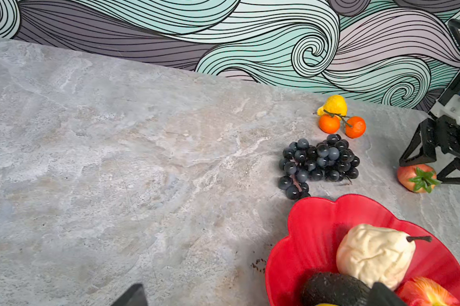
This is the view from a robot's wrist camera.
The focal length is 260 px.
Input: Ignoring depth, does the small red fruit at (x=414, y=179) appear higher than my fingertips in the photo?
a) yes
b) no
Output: a
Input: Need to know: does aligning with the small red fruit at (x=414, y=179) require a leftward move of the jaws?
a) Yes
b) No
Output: b
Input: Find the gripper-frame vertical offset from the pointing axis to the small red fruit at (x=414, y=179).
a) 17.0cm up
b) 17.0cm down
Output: b
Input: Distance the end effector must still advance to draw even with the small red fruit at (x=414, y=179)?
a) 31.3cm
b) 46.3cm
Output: a
